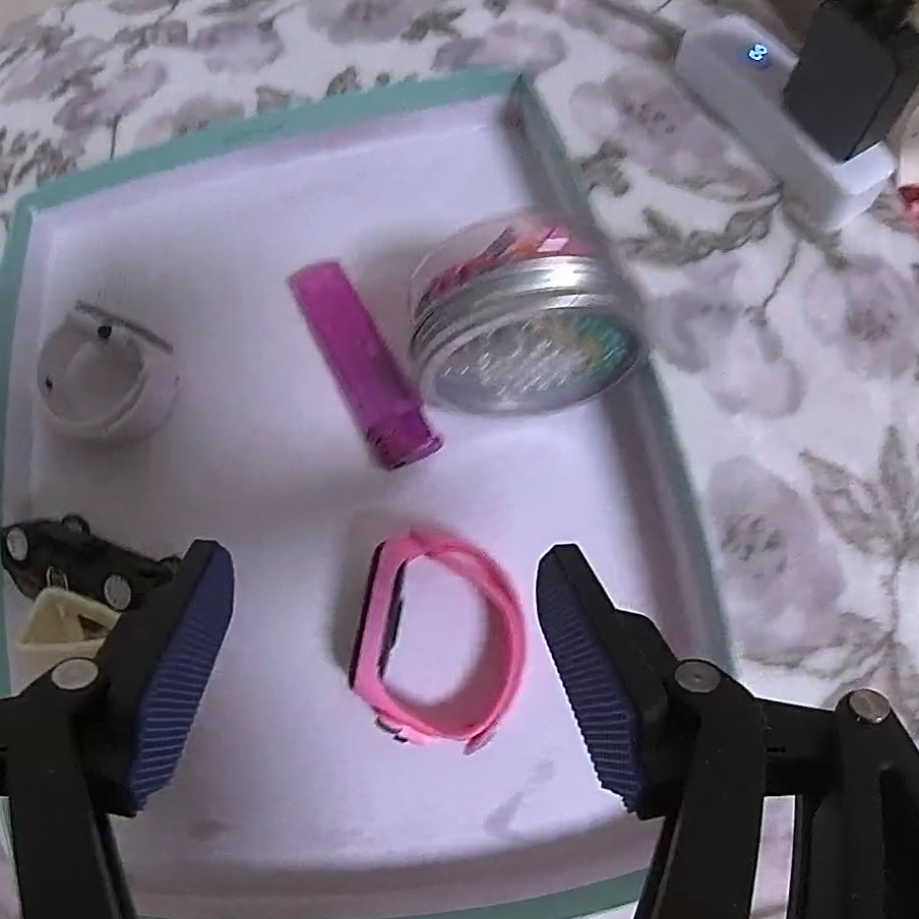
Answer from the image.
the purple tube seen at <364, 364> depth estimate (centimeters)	20.7
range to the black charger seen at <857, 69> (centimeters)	15.8
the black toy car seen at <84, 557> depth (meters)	0.175
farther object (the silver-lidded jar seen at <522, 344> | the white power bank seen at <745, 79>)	white power bank
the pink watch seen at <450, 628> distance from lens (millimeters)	180
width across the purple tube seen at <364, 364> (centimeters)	2.2
